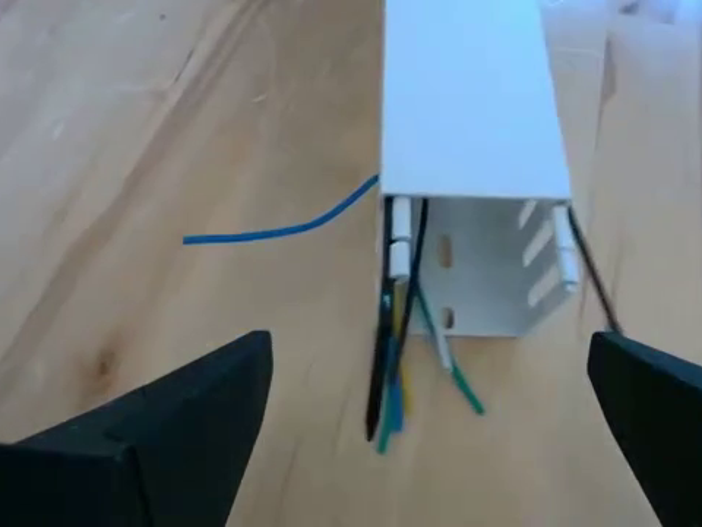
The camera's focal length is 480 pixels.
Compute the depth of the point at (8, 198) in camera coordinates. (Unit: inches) The point at (8, 198) lies at roughly 7.3 in from the camera.
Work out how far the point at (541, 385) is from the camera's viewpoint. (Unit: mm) Measured from the camera, the point at (541, 385) is 163 mm away.
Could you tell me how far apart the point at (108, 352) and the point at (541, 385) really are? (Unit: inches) Measured in 3D, the distance from the point at (108, 352) to the point at (541, 385) is 5.9 in.
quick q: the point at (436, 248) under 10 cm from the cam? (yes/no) No
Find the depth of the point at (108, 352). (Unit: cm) The estimated depth of the point at (108, 352) from the camera is 16.3 cm.
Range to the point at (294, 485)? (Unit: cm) The point at (294, 485) is at a depth of 14.8 cm.
